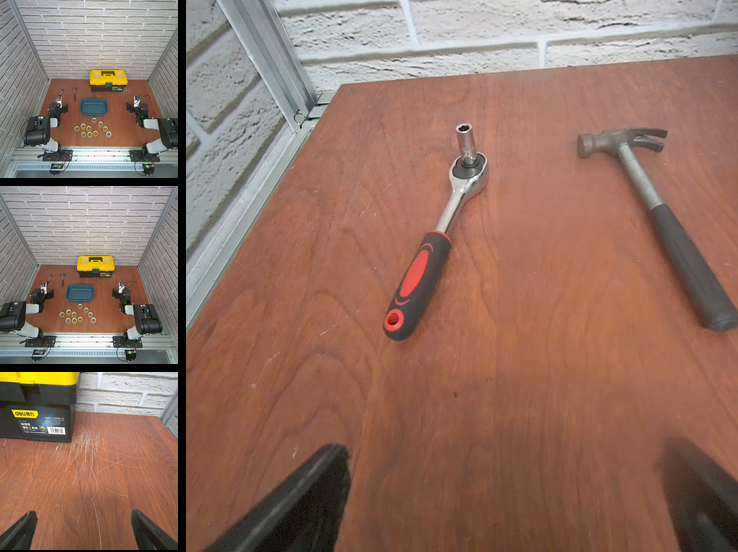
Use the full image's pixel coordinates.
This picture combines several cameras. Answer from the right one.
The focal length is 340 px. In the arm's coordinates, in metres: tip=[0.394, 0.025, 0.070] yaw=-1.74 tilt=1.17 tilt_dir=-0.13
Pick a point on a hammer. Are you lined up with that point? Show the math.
Hammer: pixel (658, 218)
Where the gripper would land if lowered vertically: (521, 490)
Offset right in the picture ≈ 0.092 m
Offset up in the picture ≈ 0.135 m
Picture right, in the arm's axes = (cos(yaw), sin(yaw)) = (cos(-1.74), sin(-1.74)) = (-0.168, -0.986)
Picture up, in the arm's axes = (-sin(yaw), cos(yaw)) = (0.986, -0.168)
Move = offset right × picture right + offset up × picture up = 0.092 × (-0.168, -0.986) + 0.135 × (0.986, -0.168) = (0.118, -0.113) m
New position = tip + move = (0.394, 0.025) + (0.118, -0.113) = (0.512, -0.088) m
Distance to move = √(0.118² + (-0.113)²) = 0.163 m
Lined up (within 0.02 m)? 0.163 ≥ 0.02, so no
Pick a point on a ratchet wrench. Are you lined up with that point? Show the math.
Ratchet wrench: pixel (436, 234)
Where the gripper would land if lowered vertically: (521, 490)
Offset right in the picture ≈ -0.050 m
Offset up in the picture ≈ 0.128 m
Picture right, in the arm's axes = (cos(yaw), sin(yaw)) = (cos(-1.74), sin(-1.74)) = (-0.168, -0.986)
Picture up, in the arm's axes = (-sin(yaw), cos(yaw)) = (0.986, -0.168)
Move = offset right × picture right + offset up × picture up = -0.050 × (-0.168, -0.986) + 0.128 × (0.986, -0.168) = (0.135, 0.028) m
New position = tip + move = (0.394, 0.025) + (0.135, 0.028) = (0.529, 0.053) m
Distance to move = √(0.135² + 0.028²) = 0.138 m
Lined up (within 0.02 m)? 0.138 ≥ 0.02, so no
